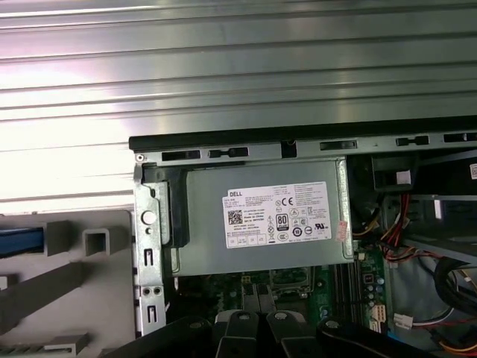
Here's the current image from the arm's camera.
What is the longest measurement of the white paper sticker at column 279, row 214?
Roughly 8 centimeters
teleop here, will the white paper sticker at column 279, row 214 fit between the pads at 2.3 centimeters open?
No
Find the distance between the white paper sticker at column 279, row 214 and the camera.
Roughly 22 centimeters
